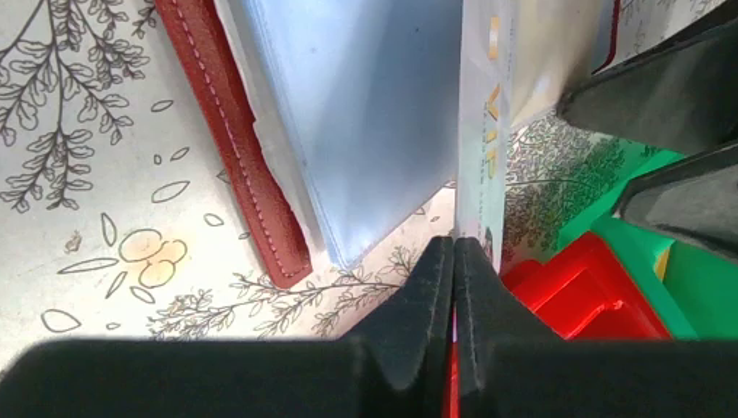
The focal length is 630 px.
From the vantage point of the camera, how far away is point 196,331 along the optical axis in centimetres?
17.7

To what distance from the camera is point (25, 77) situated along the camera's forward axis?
123 millimetres

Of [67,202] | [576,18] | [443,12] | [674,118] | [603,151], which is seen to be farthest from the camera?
[603,151]

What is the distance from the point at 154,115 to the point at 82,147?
15mm

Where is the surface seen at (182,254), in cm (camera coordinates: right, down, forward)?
(-4.5, 1.1, 16.3)

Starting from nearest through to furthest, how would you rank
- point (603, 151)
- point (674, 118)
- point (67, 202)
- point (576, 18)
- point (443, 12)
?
point (67, 202), point (443, 12), point (576, 18), point (674, 118), point (603, 151)

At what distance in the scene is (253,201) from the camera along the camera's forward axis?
162 mm

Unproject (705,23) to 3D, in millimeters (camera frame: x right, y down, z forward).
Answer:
(120, -66, 203)

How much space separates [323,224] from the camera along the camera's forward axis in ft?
0.541

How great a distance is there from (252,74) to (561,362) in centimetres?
11.8

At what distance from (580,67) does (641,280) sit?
89mm

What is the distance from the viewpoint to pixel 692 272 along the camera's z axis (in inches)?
13.81

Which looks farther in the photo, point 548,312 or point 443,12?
point 548,312

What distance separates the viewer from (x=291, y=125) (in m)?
0.146

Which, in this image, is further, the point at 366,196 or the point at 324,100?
the point at 366,196

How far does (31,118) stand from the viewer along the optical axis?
0.417 ft

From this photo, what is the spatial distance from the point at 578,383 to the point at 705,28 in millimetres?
214

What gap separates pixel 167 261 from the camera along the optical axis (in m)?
0.161

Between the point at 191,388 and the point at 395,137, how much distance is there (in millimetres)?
141

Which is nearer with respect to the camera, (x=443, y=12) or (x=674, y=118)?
(x=443, y=12)

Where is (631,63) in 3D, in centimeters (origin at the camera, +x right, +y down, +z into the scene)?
(9.3, -5.2, 20.7)

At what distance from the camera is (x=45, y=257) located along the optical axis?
142 millimetres

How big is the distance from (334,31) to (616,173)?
0.200 m
